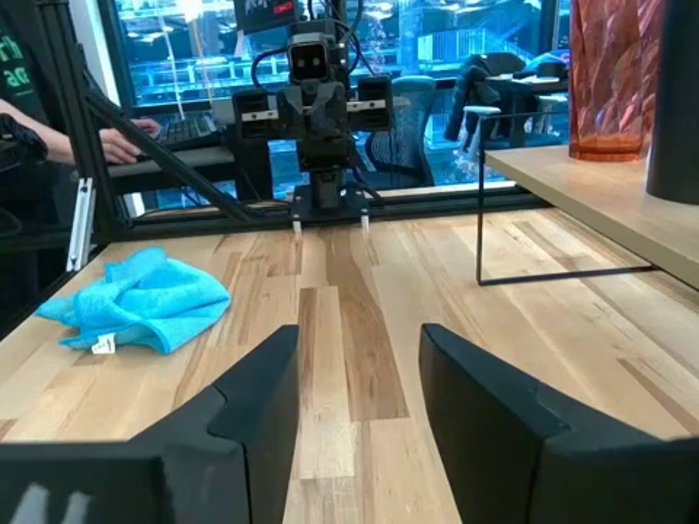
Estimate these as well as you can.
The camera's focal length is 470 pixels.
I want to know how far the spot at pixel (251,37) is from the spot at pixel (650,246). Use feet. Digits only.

4.3

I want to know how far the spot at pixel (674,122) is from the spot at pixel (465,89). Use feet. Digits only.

10.9

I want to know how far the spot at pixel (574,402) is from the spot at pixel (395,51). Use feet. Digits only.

12.5

